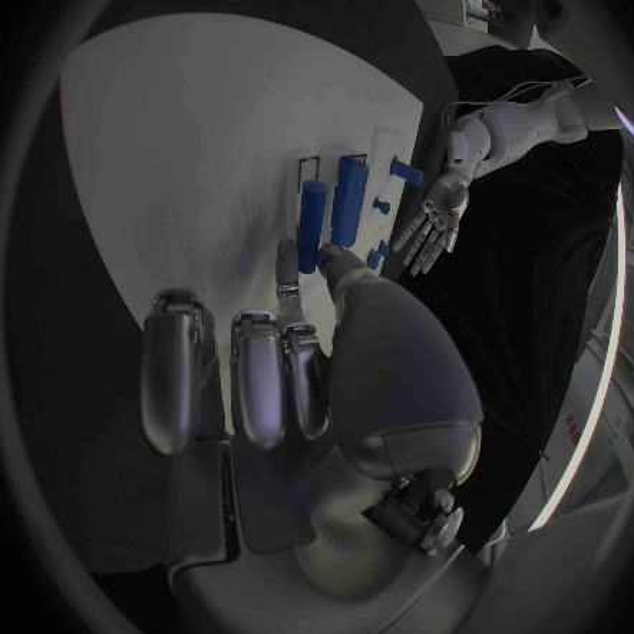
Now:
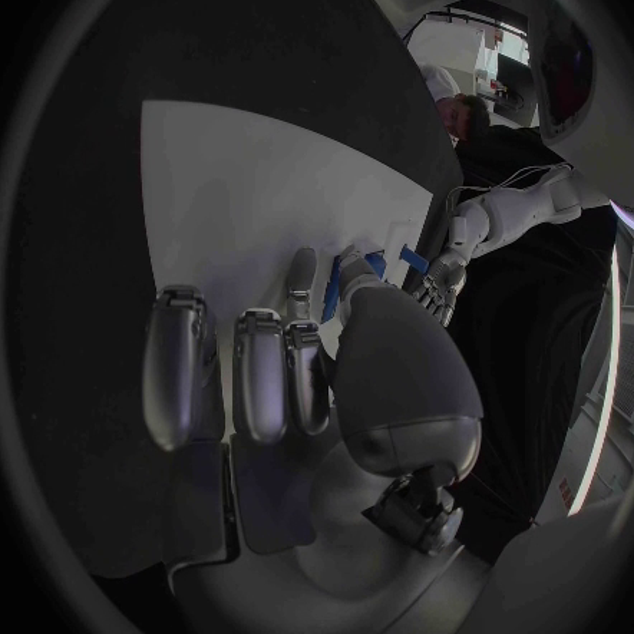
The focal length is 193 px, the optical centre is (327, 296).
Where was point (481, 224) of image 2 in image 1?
[481, 140]
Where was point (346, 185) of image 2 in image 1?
[309, 81]
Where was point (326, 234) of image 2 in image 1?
[291, 140]
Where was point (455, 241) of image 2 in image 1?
[454, 159]
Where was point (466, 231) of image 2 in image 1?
[466, 147]
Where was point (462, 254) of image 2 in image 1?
[463, 174]
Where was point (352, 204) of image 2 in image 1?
[320, 103]
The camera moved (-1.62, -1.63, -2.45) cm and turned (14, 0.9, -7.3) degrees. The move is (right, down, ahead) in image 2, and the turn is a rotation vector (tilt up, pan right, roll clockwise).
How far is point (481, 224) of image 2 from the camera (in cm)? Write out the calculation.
In image 1: (481, 140)
Lens distortion: too large to triangulate
Estimated depth ≈ 38.3 cm
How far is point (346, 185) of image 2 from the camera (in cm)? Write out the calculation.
In image 1: (309, 81)
Lens distortion: too large to triangulate
Estimated depth ≈ 14.7 cm
